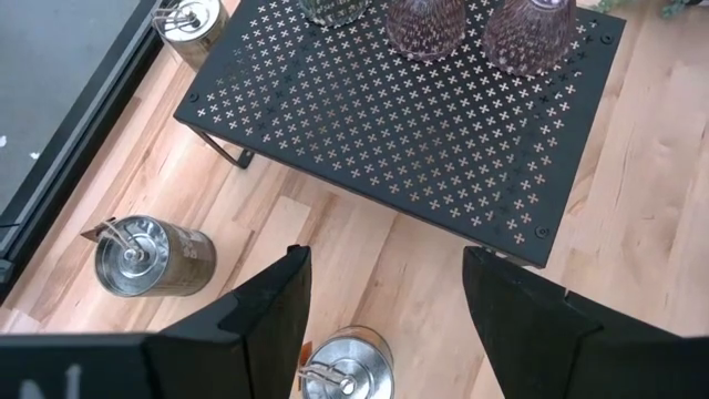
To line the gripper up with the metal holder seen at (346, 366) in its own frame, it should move 20 millimeters left and 167 millimeters down.
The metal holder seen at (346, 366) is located 212 millimeters from the end effector's fingertips.
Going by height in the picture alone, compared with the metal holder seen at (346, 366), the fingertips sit higher.
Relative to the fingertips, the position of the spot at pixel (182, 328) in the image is lower.
